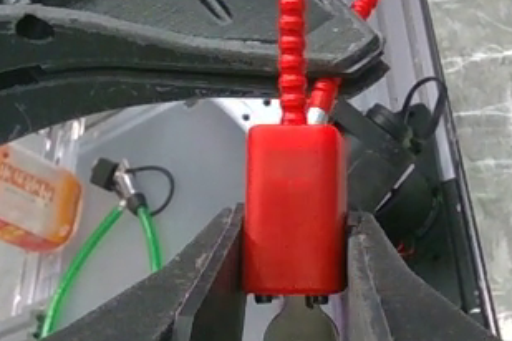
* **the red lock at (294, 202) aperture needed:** 1.9 centimetres
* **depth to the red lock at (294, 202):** 13.4 centimetres
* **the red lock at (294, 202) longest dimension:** 3.2 centimetres
